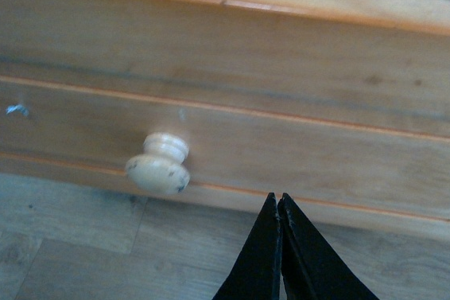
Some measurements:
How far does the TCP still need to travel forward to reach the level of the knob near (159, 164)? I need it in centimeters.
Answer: Around 2.1 cm forward.
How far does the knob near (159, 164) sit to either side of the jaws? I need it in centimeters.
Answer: Probably 4.0 cm left.
